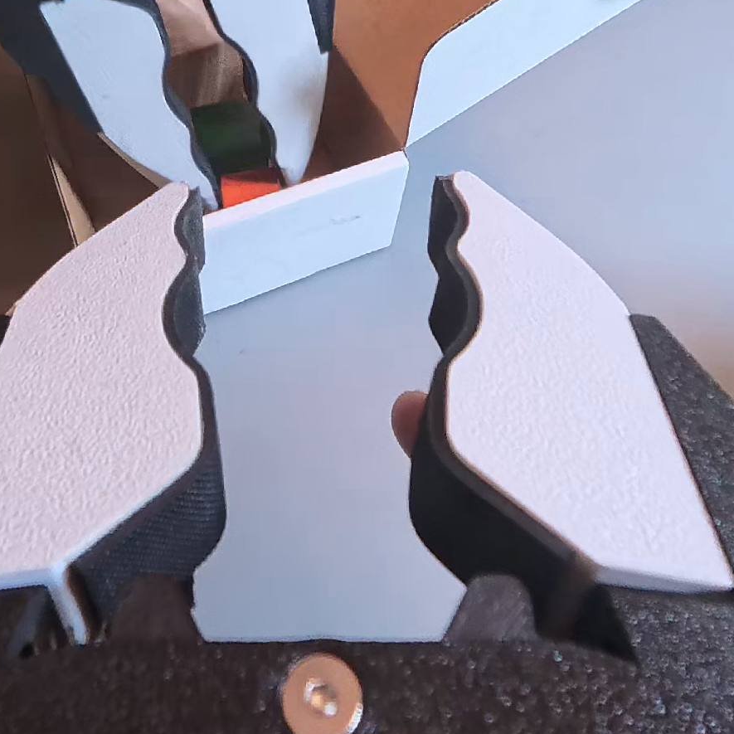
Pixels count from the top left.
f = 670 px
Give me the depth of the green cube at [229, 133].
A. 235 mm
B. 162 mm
A.
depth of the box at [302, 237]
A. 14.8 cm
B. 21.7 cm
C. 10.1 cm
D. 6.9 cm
B.
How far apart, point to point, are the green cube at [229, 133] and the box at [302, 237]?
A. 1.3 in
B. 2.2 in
B.
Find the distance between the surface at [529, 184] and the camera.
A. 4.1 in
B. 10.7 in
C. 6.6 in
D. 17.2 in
B.
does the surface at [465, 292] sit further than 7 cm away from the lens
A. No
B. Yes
B.
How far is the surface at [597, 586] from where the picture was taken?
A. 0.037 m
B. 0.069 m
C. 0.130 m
B.
